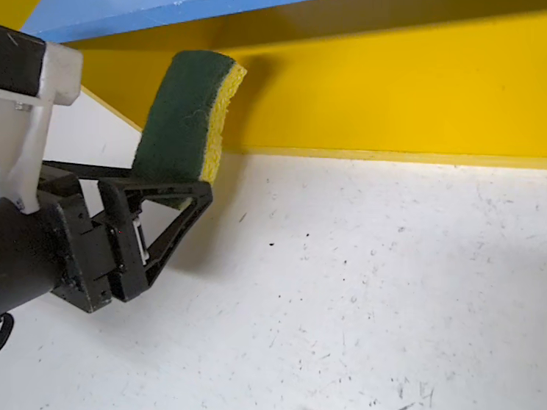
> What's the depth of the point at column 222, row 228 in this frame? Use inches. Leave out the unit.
15.7
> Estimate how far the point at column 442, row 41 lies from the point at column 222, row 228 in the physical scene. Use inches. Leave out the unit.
8.2
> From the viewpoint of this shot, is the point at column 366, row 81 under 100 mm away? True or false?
False.
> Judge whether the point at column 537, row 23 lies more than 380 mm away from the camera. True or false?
False.
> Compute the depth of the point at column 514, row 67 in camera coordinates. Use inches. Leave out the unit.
10.8
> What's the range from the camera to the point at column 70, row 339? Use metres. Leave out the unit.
0.454
